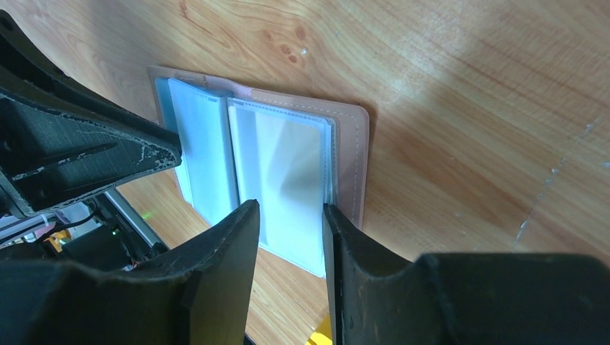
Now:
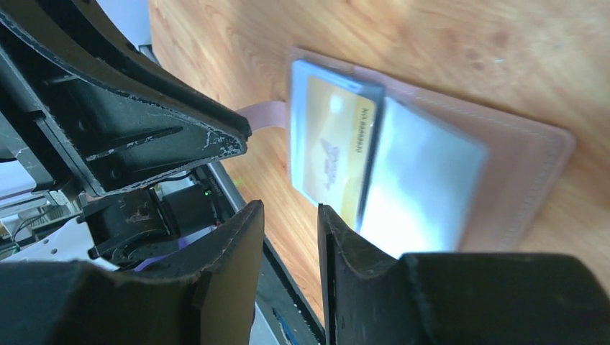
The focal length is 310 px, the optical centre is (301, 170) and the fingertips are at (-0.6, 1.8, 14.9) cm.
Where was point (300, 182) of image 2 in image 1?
[191, 197]
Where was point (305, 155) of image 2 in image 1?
[187, 170]
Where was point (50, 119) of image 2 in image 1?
out of view
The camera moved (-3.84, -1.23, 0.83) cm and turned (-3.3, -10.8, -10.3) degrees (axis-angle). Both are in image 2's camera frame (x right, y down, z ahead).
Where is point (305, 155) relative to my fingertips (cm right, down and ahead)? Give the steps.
Same point in image 1: (187, 170)
Lens distortion: small
With the camera's turn undone = (187, 170) rotated by (3.3, 10.8, 10.3) degrees = (252, 138)
Shift in x = 252 - 305 = -53 px
Pixels from centre = 252 - 301 = -49 px
Depth = (focal length * move right - pixels from centre * move ahead) / shift = (310 * (-3.84) - (-49) * 0.83) / (-53) = (-1190.4 - (-40.67)) / (-53) = -1149.73 / (-53) = 21.7 cm
Right of the camera = (x - centre x) * depth / focal length = (305 - 301) * 21.7 / 310 = 0.3 cm
Down from the camera = (y - centre y) * depth / focal length = (155 - 170) * 21.7 / 310 = -1.1 cm
Offset = (right, down, depth) - fingertips = (0.3, -1.1, 21.7) - (-0.6, 1.8, 14.9) = (0.9, -2.9, 6.8) cm
If I closed now, would that point be between the fingertips? no
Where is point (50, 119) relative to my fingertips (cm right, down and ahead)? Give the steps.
Same point in image 1: out of view, so can't triangulate
Estimated depth ~ 14.2 cm
Right of the camera ~ -11.7 cm
Down from the camera ~ -2.4 cm
Offset = (right, down, depth) - fingertips = (-11.7, -2.4, 14.2) - (-0.6, 1.8, 14.9) = (-11.1, -4.2, -0.7) cm
If I closed now, would that point be between the fingertips? no
